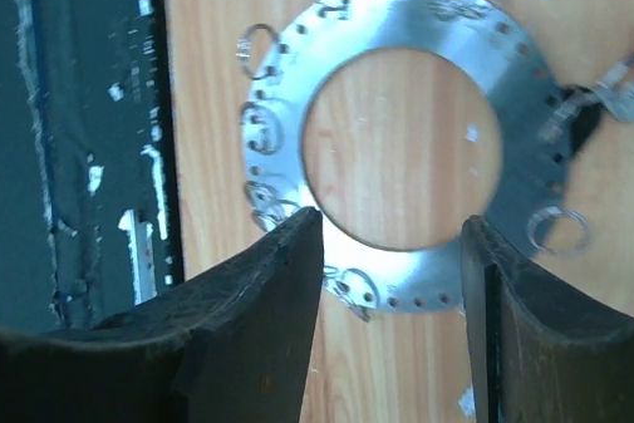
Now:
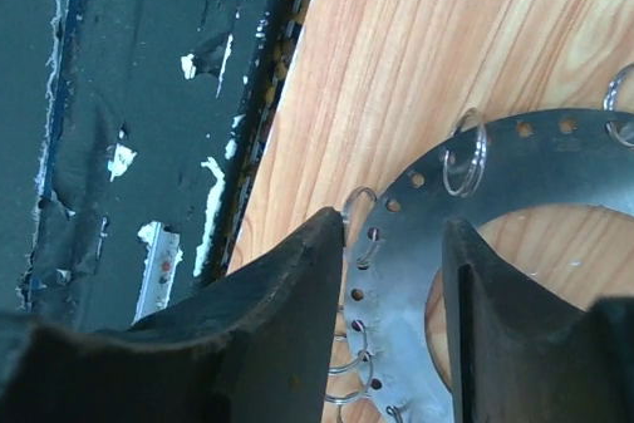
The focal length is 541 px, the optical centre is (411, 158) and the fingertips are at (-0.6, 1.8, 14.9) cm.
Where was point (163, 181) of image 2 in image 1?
[124, 177]
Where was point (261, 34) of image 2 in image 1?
[151, 50]
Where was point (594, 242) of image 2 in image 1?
[384, 77]
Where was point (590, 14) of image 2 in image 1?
out of view
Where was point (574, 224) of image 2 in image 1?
[367, 70]
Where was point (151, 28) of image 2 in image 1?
[88, 79]
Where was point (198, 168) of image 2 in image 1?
[142, 157]
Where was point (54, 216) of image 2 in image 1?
[63, 239]
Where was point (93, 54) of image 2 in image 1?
[60, 113]
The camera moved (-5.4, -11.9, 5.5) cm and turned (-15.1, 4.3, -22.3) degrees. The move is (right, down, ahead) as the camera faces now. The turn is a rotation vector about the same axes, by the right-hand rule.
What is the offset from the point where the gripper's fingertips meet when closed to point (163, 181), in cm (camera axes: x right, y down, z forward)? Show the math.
Match in image 1: (124, 177)
Lens distortion: small
Corrected for the turn = (124, 177) rotated by (15.1, -4.3, 22.3) degrees = (98, -99)
Shift in y = -99 - 181 = -280 px
Pixels from centre = -99 - 158 = -257 px
Depth = (focal length × move down - pixels from centre × move ahead) / shift = (541 × (-11.9) - (-257) × 5.5) / (-280) = (-6437.9 - (-1413.5)) / (-280) = -5024.4 / (-280) = 17.9 cm
Right of the camera = (x - centre x) × depth / focal length = (163 - 411) × 17.9 / 541 = -8.2 cm
Down from the camera = (y - centre y) × depth / focal length = (181 - 158) × 17.9 / 541 = 0.8 cm
Offset = (right, down, depth) - fingertips = (-8.2, 0.8, 17.9) - (-0.6, 1.8, 14.9) = (-7.6, -1.0, 3.0) cm
If I closed now, would that point be between the fingertips? no
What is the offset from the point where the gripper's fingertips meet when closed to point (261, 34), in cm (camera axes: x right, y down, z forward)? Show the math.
Match in image 1: (151, 50)
Lens distortion: small
Corrected for the turn = (151, 50) rotated by (15.1, -4.3, 22.3) degrees = (165, -235)
Shift in y = -235 - 34 = -269 px
Pixels from centre = -235 - 158 = -393 px
Depth = (focal length × move down - pixels from centre × move ahead) / shift = (541 × (-11.9) - (-393) × 5.5) / (-269) = (-6437.9 - (-2161.5)) / (-269) = -4276.4 / (-269) = 15.9 cm
Right of the camera = (x - centre x) × depth / focal length = (261 - 411) × 15.9 / 541 = -4.4 cm
Down from the camera = (y - centre y) × depth / focal length = (34 - 158) × 15.9 / 541 = -3.6 cm
Offset = (right, down, depth) - fingertips = (-4.4, -3.6, 15.9) - (-0.6, 1.8, 14.9) = (-3.8, -5.4, 1.0) cm
If I closed now, would that point be between the fingertips? no
